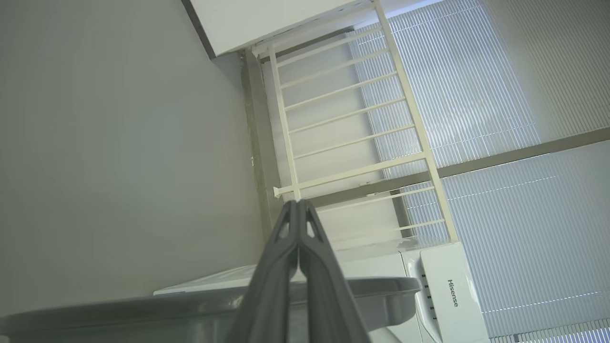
Q1. Please compare the surface at 532,202 and the surface at 225,76 and say which is nearer to the camera.
A1. the surface at 532,202

Q2. Check which of the surface at 263,147 and the surface at 420,137 is farther from the camera.
A2. the surface at 263,147

Q3. Which of the surface at 347,21 and the surface at 512,179 is the camera farther from?
A3. the surface at 347,21

Q4. What is the distance between the camera and the surface at 307,16? Roughly is fine. Don't use digits.
A4. one hundred twelve centimetres

